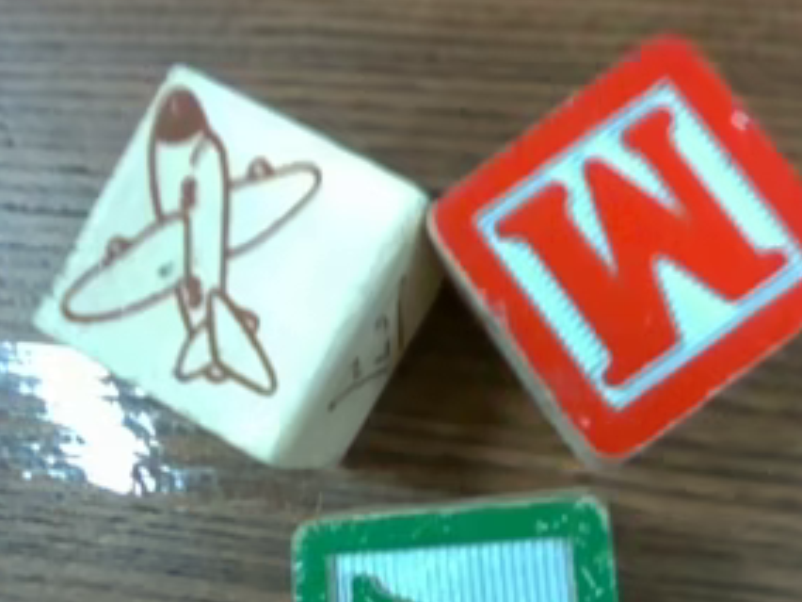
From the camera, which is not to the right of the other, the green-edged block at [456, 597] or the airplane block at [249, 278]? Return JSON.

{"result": "the airplane block"}

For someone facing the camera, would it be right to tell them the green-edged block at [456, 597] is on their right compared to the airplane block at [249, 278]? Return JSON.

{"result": "no"}

